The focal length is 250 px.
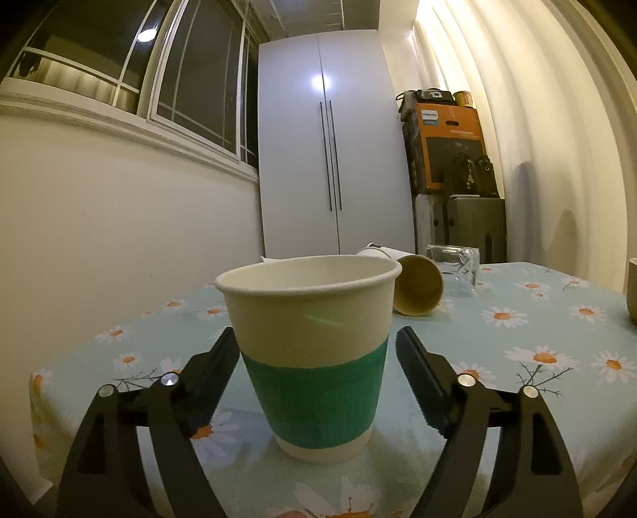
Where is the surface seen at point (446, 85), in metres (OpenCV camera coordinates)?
(0.970, -1.400, 1.324)

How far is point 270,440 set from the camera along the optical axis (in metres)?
0.105

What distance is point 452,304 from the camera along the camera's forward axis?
0.930 ft

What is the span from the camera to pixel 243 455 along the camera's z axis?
0.093m

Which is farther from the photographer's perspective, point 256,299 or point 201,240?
point 201,240

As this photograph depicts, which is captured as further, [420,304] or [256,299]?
[420,304]

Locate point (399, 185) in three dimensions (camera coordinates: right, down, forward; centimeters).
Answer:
(50.7, -53.1, 147.6)

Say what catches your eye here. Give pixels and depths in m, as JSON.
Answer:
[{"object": "daisy tablecloth", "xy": [518, 351], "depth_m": 0.147}, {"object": "green-banded paper cup", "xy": [315, 359], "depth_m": 0.070}]

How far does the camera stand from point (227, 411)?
129 millimetres

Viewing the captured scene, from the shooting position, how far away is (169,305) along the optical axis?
371mm

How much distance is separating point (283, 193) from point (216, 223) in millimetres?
601

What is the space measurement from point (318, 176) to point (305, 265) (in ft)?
5.009

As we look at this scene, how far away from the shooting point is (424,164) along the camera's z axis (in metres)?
1.189

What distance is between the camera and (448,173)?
108.1cm

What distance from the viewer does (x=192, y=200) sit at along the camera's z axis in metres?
0.913

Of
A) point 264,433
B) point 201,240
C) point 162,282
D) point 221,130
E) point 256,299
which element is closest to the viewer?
point 256,299

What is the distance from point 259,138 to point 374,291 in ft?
5.875

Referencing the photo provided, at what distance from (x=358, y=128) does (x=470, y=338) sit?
1.604 m
